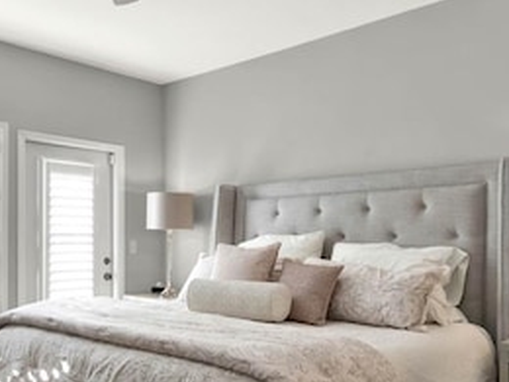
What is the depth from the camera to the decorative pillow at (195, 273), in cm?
386.9
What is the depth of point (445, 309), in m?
2.893
